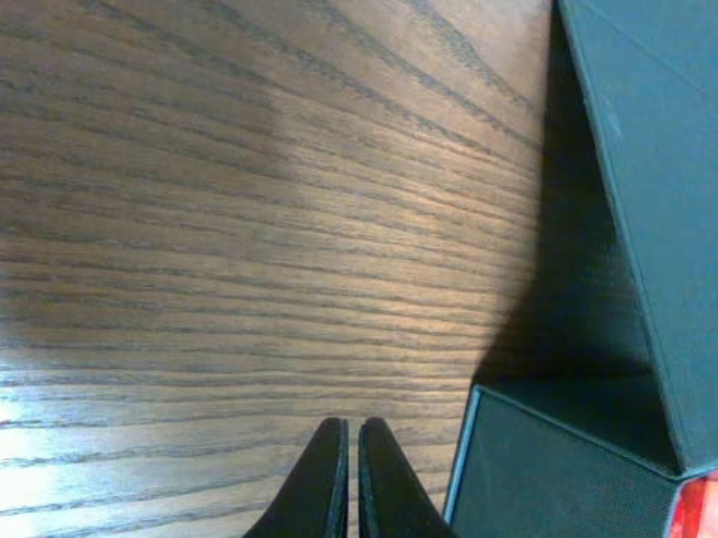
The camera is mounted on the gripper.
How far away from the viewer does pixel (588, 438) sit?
approximately 16.7 cm
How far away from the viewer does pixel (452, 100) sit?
approximately 17.5 cm
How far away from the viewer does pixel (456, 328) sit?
approximately 19.8 cm
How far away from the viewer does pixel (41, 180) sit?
approximately 11.0 cm
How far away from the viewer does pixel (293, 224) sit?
approximately 14.8 cm
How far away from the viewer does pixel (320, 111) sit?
approximately 14.7 cm
